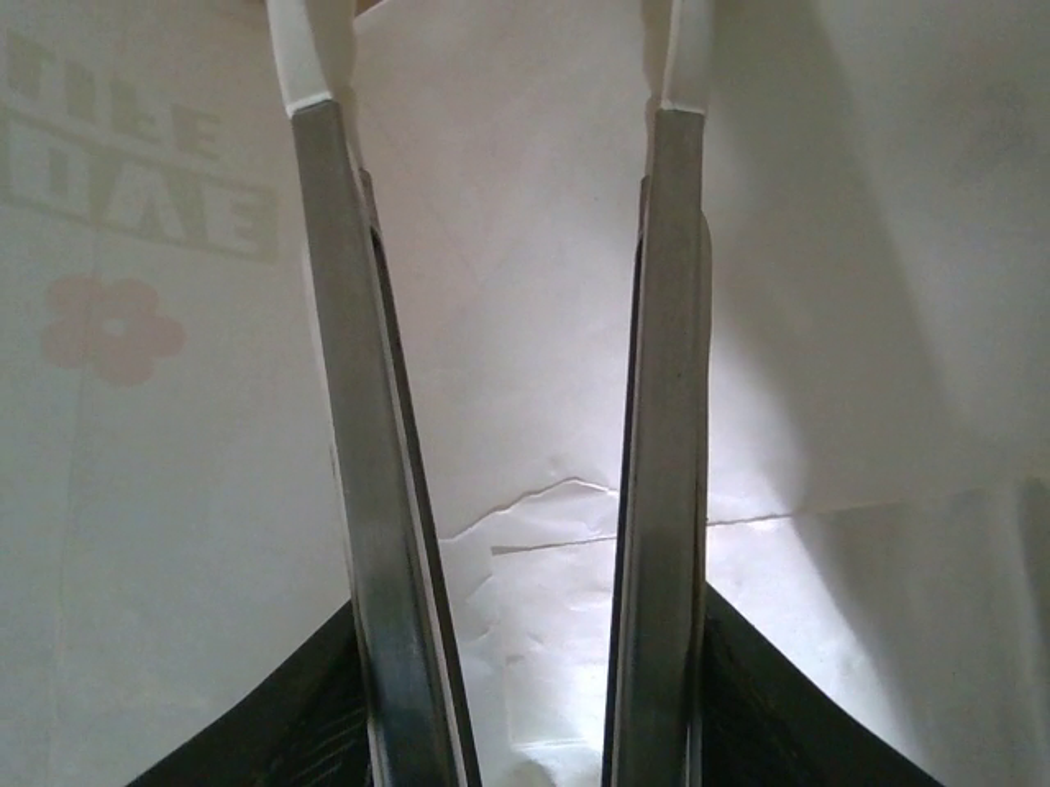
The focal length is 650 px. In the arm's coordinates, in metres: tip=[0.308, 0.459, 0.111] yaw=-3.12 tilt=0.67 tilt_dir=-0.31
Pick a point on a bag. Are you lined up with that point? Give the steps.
Bag: pixel (509, 246)
Where the gripper would land if lowered vertically: (535, 608)
Gap right in the picture ≈ -0.082 m
Gap up in the picture ≈ 0.046 m
Picture right, in the arm's axes = (cos(yaw), sin(yaw)) = (cos(-3.12), sin(-3.12)) = (-1.000, -0.022)
Picture up, in the arm's axes = (-sin(yaw), cos(yaw)) = (0.022, -1.000)
Move = gap right * picture right + gap up * picture up = -0.082 * (-1.000, -0.022) + 0.046 * (0.022, -1.000) = (0.083, -0.044) m
Goal = tip + move = (0.308, 0.459) + (0.083, -0.044) = (0.391, 0.415) m
Length of the move = sqrt(0.083^2 + (-0.044)^2) = 0.094 m
Lined up (within 0.02 m)? 0.094 >= 0.02, so no
